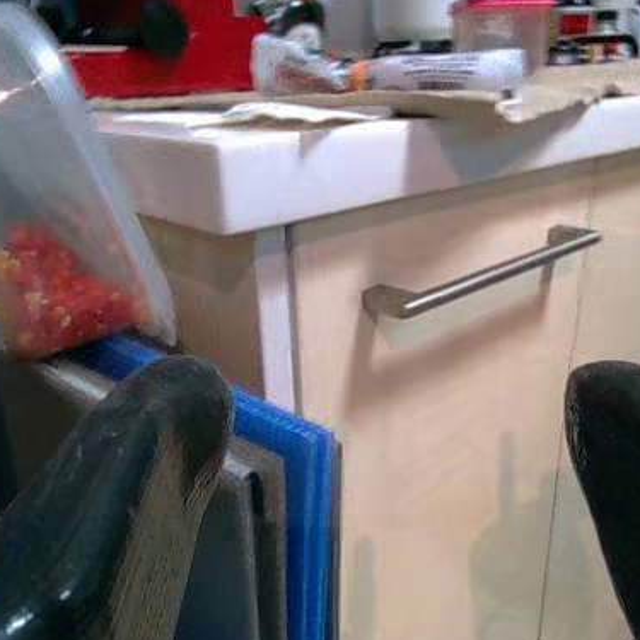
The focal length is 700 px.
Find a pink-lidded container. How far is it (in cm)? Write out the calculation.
Pixel: (492, 19)
Edges: (454, 32), (548, 32)
Size in the image = 548 - 454 = 94 px
True size ≈ 6.9 cm
Depth = focal length · true size / size in the image = 700 · 6.9 / 94 = 51.4 cm
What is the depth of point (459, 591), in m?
0.553
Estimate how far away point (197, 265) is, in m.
0.329
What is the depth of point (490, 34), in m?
0.514
